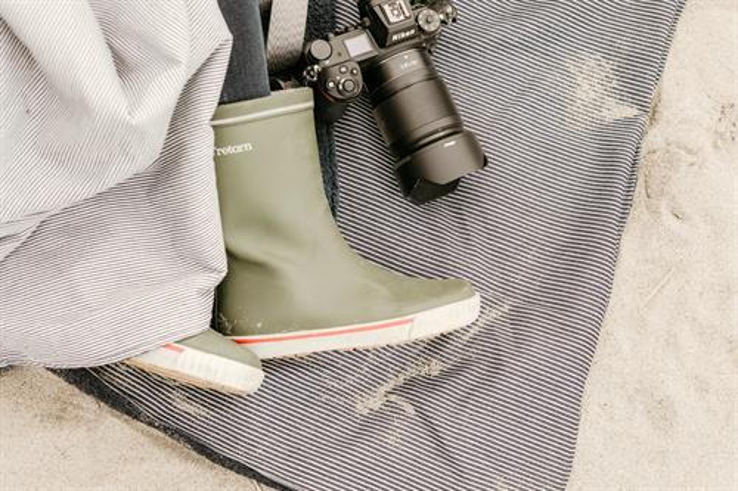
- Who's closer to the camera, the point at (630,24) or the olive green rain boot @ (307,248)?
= olive green rain boot @ (307,248)
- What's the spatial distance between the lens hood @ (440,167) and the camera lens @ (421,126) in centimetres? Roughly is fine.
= 5
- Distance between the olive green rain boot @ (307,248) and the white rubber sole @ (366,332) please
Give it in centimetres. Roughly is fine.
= 10
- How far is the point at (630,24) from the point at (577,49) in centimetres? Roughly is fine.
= 7
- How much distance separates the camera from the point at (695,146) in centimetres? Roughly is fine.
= 143
